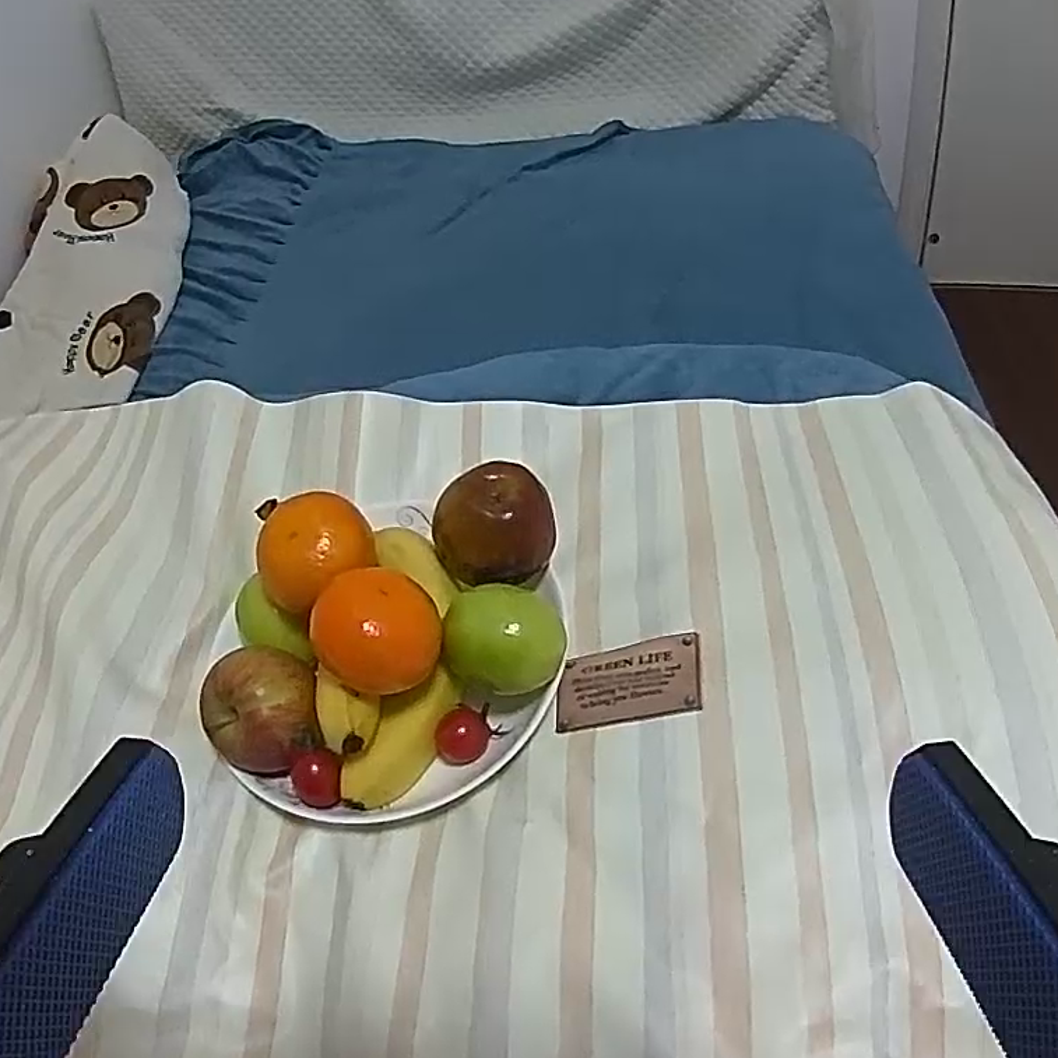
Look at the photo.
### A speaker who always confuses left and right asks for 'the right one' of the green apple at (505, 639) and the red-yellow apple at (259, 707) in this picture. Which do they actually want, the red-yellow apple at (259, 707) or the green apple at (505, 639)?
the red-yellow apple

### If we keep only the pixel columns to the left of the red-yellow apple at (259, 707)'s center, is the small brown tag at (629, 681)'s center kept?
no

